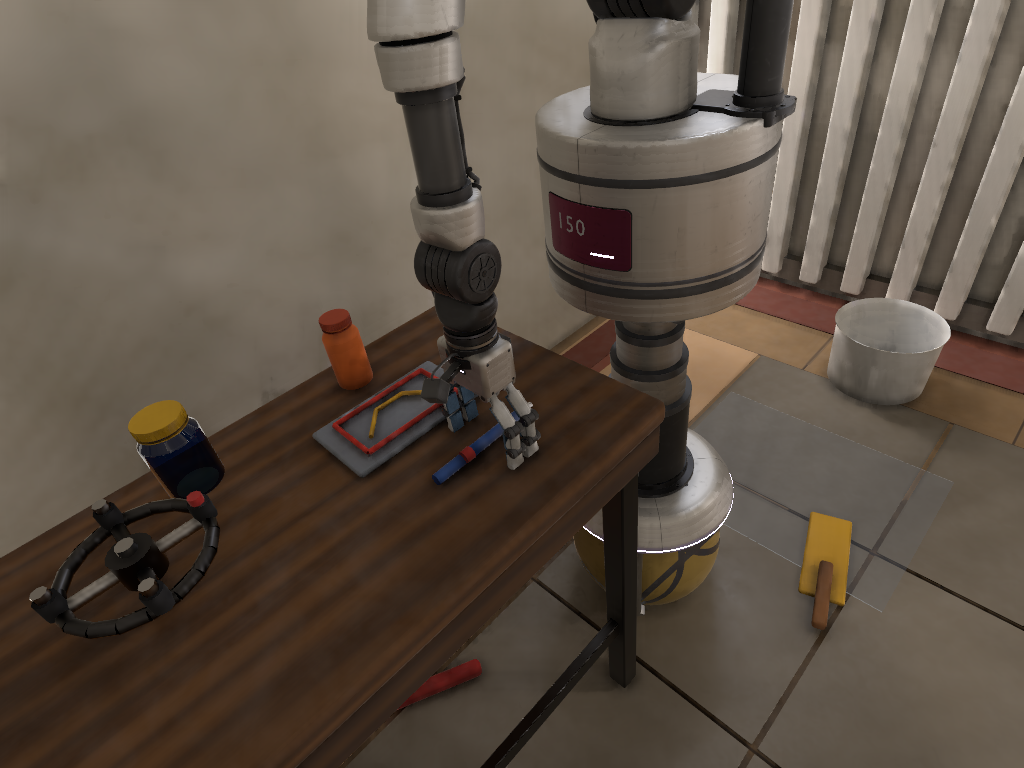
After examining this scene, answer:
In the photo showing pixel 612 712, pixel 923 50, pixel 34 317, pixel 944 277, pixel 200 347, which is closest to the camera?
pixel 34 317

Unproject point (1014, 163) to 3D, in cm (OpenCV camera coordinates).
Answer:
(143.6, -63.0, 171.7)

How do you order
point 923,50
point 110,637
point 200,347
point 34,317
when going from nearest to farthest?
point 110,637
point 34,317
point 200,347
point 923,50

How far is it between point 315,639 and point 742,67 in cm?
82.1

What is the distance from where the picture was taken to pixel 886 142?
1913 mm

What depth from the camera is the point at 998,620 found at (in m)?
1.329

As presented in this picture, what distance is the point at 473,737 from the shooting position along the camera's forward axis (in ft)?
4.176

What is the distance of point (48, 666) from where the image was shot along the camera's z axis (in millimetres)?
634

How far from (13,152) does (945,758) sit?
2.009m

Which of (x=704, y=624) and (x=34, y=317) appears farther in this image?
(x=704, y=624)

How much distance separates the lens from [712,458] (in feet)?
4.210

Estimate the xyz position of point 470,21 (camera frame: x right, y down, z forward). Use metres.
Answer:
(-0.108, -0.939, 1.558)

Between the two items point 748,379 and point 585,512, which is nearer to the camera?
point 585,512

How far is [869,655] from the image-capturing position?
130.5 centimetres

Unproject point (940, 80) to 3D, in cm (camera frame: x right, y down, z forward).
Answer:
(128.4, -90.9, 180.1)

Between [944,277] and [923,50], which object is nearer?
[923,50]

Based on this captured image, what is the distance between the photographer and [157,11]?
43.02 inches

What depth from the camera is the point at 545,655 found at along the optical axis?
1.392 metres

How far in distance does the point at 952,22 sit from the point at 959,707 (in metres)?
1.792

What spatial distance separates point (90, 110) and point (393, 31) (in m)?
0.908

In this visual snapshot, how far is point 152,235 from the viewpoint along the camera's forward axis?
4.008 ft

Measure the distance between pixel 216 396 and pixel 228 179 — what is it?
0.506 m

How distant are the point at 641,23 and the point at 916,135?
167.3 centimetres
